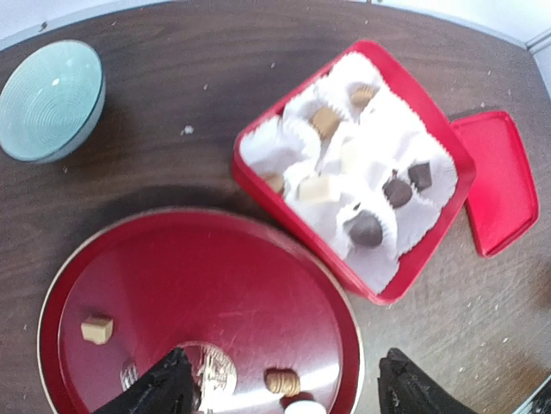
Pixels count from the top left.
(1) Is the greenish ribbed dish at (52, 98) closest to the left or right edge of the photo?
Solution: left
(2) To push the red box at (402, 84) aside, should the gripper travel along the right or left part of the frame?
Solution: right
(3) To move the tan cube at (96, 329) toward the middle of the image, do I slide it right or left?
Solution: right
